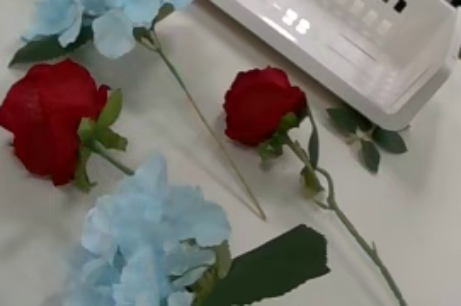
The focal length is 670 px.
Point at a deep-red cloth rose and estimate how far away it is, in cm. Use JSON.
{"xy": [43, 116], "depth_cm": 45.0}
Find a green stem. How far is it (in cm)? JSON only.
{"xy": [301, 153], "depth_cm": 64.6}
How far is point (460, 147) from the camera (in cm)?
90.7
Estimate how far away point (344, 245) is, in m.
0.614
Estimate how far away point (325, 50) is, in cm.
88.1
